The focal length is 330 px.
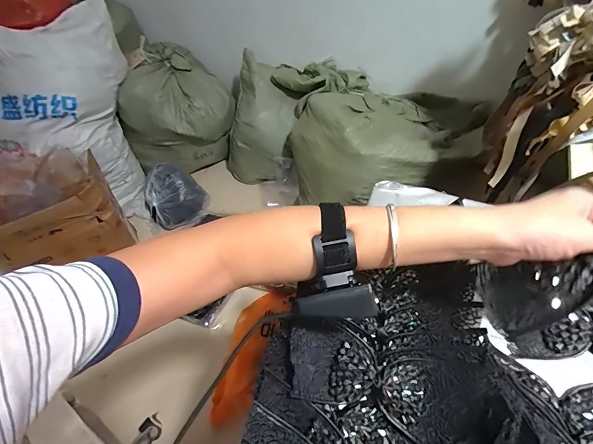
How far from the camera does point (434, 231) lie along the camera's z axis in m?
0.282

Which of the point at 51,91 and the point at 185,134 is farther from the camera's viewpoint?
the point at 185,134

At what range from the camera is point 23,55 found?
3.402 ft

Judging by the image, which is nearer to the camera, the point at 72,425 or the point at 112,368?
the point at 72,425

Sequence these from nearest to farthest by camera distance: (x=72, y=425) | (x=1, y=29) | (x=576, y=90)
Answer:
(x=72, y=425), (x=576, y=90), (x=1, y=29)

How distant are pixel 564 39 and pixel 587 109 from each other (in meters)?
0.135

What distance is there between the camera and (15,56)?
3.449 feet

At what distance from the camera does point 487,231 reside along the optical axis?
0.895 feet

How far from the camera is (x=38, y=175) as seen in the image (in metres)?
1.073

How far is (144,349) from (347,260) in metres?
1.015

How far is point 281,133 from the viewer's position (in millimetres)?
1461

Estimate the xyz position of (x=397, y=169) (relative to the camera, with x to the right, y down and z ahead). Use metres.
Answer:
(0.311, -0.162, 1.026)

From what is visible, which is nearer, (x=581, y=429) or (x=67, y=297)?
(x=67, y=297)

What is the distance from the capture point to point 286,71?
1354mm

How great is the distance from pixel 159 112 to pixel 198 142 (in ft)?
0.680

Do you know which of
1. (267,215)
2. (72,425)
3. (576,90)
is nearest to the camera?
(267,215)

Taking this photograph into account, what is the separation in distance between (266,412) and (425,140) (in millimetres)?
973

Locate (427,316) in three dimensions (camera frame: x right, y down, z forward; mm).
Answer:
(151, 109, 383)

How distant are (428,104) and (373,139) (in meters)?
0.437

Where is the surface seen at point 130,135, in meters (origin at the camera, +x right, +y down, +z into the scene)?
(-0.696, -0.362, 1.392)

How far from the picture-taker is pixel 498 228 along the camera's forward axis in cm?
27.1

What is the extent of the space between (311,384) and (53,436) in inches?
12.96

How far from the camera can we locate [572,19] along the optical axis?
57.6 cm
